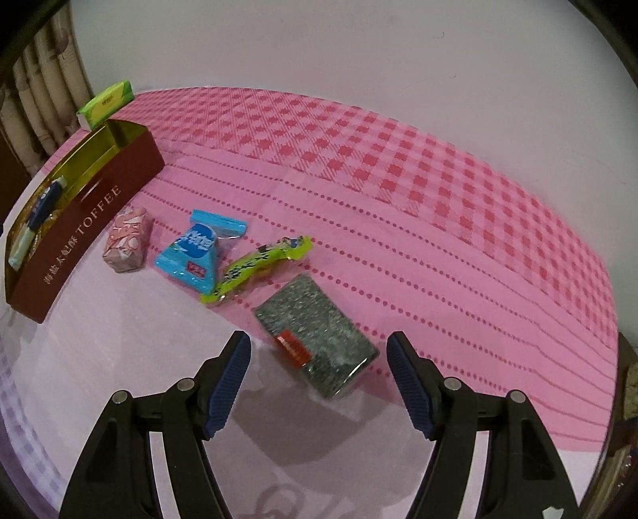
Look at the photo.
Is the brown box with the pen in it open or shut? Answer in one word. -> Open
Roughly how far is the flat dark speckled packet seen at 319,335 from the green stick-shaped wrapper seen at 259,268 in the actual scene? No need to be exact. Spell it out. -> Fifty-seven millimetres.
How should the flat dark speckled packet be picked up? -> Grip it gently by its opposite edges so the thin contents don't crack.
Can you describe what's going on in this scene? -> A black two-fingered gripper with blue pads is reaching over a round table covered with a pink and white patterned cloth. Several small wrapped items lie on the cloth, including a blue packet, a green one, a pink one and a flat dark speckled one. A brown and gold box with a pen in it sits off to the left.
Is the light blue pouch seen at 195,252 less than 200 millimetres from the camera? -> Yes.
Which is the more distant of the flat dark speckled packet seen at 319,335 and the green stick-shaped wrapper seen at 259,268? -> The green stick-shaped wrapper.
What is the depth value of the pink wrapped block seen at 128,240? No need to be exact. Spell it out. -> One hundred thirty-seven millimetres.
